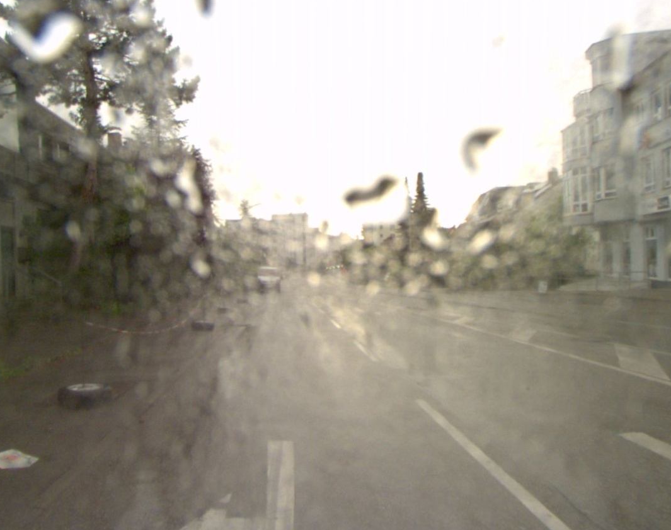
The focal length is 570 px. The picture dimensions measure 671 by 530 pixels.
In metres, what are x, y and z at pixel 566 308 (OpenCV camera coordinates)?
(8.65, 1.69, 22.90)

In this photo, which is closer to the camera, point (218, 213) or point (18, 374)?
point (18, 374)

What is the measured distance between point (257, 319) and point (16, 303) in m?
7.91

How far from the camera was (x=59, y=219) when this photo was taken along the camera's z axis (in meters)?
19.3

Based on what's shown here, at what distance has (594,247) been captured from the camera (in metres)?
39.4

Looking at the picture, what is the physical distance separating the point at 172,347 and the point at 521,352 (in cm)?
737

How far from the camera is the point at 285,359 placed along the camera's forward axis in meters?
11.0

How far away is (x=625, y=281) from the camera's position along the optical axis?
3030cm

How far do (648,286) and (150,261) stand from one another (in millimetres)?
22630

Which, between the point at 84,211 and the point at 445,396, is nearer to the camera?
the point at 445,396

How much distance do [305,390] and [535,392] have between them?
10.1ft

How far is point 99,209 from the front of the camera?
19.5m

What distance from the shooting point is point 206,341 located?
13803mm

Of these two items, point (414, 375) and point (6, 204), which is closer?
point (414, 375)

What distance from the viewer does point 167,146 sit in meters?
31.9

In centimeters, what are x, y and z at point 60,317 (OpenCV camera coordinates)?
(-760, 144, 1501)

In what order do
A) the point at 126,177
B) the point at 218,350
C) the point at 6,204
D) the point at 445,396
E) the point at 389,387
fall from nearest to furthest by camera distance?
the point at 445,396 < the point at 389,387 < the point at 218,350 < the point at 6,204 < the point at 126,177

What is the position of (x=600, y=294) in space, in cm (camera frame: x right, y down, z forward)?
(1147, 133, 2662)

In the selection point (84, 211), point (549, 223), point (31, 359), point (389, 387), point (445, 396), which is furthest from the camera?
point (549, 223)

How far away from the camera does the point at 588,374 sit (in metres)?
9.05

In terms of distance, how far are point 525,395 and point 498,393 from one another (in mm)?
335

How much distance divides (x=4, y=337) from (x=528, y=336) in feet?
41.1

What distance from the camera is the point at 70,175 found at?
1820cm
